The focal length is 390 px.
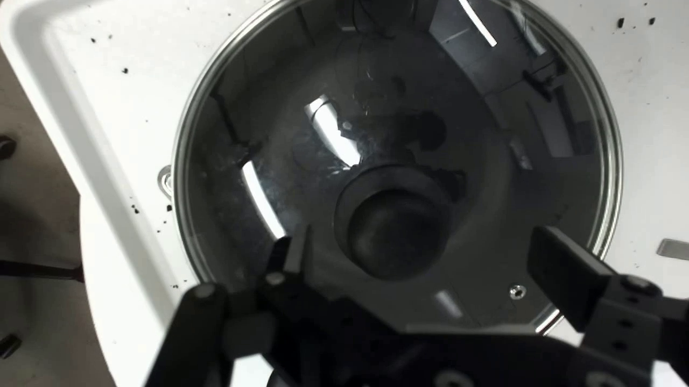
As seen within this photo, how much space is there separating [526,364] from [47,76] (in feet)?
1.277

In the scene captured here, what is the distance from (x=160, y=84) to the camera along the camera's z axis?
323 mm

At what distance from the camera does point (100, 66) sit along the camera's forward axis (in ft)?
1.057

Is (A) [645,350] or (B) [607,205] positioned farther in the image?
(B) [607,205]

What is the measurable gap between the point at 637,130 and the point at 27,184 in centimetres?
150.5

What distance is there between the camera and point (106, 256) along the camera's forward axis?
0.370m

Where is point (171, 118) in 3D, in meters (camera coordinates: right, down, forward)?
(-0.146, -0.064, 0.332)

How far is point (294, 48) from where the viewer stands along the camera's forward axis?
0.270 metres

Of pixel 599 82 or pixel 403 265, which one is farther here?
pixel 599 82

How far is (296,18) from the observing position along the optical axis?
0.241 meters

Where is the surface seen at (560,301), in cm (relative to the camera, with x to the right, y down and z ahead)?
(7.6, 3.7, 13.9)

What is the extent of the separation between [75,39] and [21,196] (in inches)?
47.78

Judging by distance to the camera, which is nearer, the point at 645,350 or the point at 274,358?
the point at 645,350

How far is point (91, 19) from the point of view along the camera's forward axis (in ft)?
1.016

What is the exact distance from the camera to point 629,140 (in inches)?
12.56

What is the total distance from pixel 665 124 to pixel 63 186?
56.31 inches

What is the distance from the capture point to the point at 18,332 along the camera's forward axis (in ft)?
4.484

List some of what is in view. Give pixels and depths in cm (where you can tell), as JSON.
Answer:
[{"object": "round knob", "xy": [398, 236], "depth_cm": 16.9}, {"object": "glass lid", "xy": [398, 142]}]
